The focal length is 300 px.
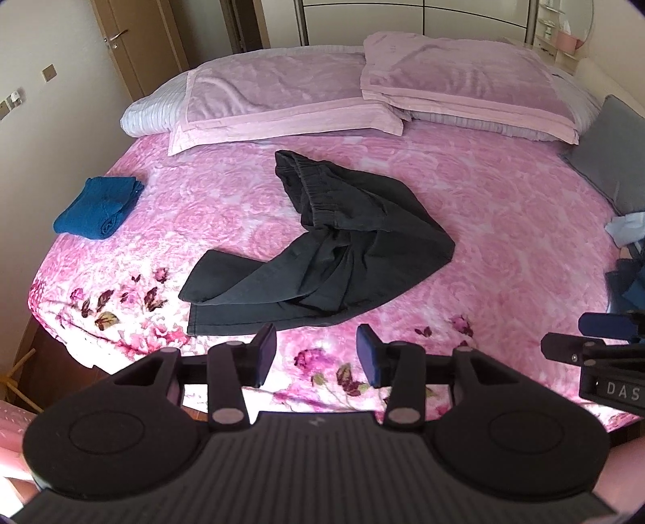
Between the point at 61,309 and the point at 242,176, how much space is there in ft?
2.101

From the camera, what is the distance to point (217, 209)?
74.8cm

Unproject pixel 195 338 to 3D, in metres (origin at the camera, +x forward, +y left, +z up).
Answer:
(0.527, 0.231, -0.151)

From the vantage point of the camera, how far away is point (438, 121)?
87.8 cm

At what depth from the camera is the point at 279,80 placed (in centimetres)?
86.0

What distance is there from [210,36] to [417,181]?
333.5 cm

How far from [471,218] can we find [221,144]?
808 millimetres

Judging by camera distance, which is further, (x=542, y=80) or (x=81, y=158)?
(x=81, y=158)

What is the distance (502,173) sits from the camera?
29.23 inches

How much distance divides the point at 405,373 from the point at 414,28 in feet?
7.988

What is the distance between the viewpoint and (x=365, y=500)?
3.8 centimetres

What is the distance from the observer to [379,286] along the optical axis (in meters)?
0.550

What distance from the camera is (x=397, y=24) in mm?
1664

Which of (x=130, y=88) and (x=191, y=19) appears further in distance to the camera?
(x=191, y=19)

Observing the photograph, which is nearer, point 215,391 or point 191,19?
point 215,391

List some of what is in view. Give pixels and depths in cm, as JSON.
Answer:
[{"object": "pink rose-print bedspread", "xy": [503, 225], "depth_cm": 63.3}, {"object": "folded teal-blue knit garment", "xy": [98, 207], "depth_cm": 69.9}, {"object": "elastic waistband", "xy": [321, 195], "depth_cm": 61.4}]

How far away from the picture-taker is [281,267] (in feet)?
1.641

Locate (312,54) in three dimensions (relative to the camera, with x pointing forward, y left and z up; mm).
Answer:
(949, 19, 769)
